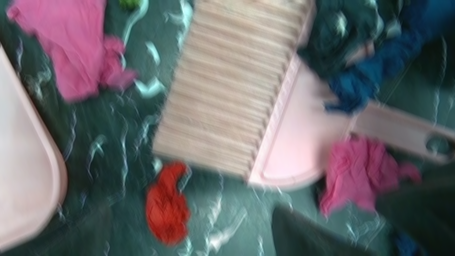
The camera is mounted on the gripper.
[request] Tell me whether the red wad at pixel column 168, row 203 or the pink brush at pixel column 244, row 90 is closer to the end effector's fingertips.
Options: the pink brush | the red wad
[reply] the red wad
